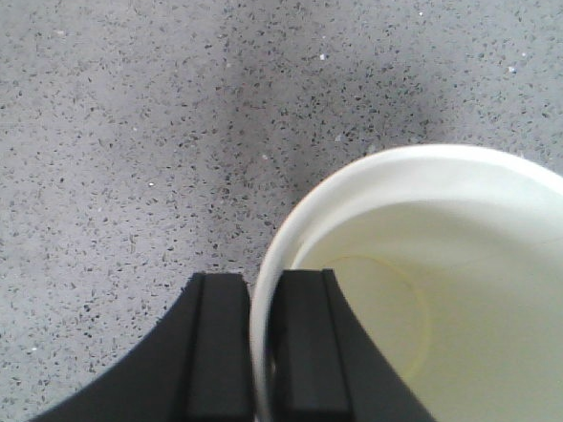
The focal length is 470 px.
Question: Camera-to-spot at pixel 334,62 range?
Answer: 0.250 m.

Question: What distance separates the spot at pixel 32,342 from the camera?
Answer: 0.223 m.

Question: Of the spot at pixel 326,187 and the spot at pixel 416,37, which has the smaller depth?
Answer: The spot at pixel 326,187.

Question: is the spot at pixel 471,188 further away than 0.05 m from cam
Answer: Yep.

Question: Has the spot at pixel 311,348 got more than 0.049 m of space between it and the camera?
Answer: Yep.

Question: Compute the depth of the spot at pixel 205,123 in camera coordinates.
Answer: 0.244 m.

